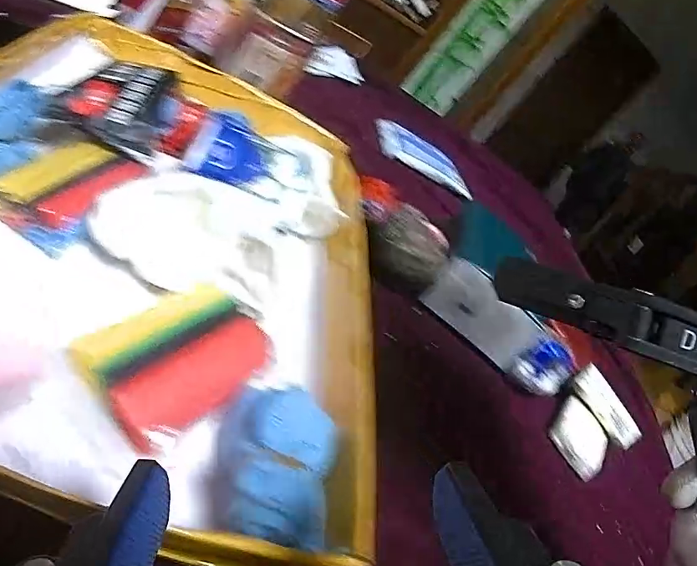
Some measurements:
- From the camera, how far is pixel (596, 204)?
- Its depth is about 313.0 centimetres.
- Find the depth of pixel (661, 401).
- 216.9 centimetres from the camera.
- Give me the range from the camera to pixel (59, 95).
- That's 23.7 centimetres.
